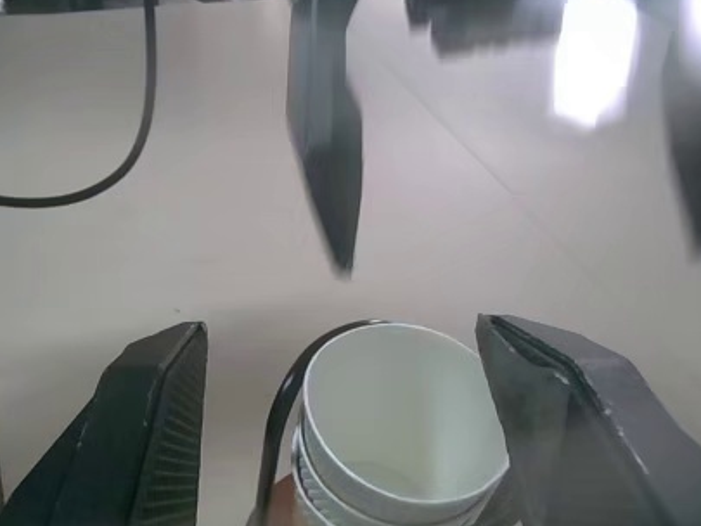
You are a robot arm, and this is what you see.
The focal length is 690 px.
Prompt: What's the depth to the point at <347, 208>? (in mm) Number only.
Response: 178

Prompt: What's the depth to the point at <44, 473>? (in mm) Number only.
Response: 64

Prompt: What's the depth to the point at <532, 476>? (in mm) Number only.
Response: 84

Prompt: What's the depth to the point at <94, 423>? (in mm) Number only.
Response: 69

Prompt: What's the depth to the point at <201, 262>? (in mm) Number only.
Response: 431

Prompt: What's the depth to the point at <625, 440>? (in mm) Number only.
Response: 68

